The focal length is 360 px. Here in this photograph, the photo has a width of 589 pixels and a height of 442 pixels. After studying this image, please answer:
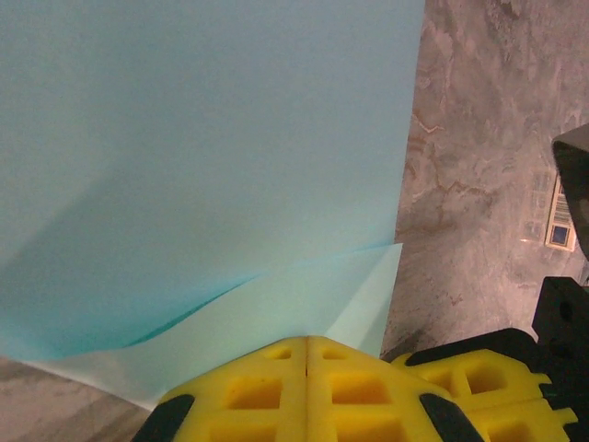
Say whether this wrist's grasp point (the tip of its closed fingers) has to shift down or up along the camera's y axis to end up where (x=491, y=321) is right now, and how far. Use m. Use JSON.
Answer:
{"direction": "down", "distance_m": 0.026}

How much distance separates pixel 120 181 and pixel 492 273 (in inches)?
7.79

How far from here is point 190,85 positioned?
0.061 meters

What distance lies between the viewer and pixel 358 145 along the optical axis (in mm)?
94

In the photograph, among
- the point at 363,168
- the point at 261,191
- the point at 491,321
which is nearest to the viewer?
the point at 261,191

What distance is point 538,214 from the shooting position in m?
0.242

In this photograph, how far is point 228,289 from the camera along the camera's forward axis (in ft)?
0.245

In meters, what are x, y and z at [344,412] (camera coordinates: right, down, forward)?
(0.007, 0.031, 0.058)

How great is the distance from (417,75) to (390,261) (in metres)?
0.057

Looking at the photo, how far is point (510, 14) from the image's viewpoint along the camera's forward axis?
0.145m

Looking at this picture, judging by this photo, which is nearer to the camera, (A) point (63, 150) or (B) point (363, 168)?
(A) point (63, 150)

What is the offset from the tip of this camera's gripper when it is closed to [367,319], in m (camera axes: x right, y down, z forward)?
(0.020, -0.005, 0.020)

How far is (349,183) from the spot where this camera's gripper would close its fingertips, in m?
0.047

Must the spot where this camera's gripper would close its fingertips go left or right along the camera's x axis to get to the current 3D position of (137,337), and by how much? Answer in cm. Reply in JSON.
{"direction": "left", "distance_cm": 3.0}

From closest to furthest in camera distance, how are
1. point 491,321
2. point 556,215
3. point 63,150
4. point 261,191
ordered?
point 63,150, point 261,191, point 491,321, point 556,215

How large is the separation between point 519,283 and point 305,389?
23.4cm

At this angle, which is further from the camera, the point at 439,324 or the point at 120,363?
the point at 439,324

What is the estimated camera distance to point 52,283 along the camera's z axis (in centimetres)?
5.2

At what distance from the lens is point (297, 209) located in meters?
0.084

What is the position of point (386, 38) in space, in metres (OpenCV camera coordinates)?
(0.023, -0.048, 0.094)

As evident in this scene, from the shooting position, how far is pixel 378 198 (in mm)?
106

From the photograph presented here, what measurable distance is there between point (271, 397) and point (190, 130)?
53 millimetres

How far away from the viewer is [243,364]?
0.075 m

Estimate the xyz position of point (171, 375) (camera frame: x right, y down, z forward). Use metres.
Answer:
(-0.024, 0.029, 0.068)

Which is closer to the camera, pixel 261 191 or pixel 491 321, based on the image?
pixel 261 191

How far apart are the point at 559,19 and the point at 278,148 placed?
20.2 cm

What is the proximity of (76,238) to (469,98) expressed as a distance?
0.445 ft
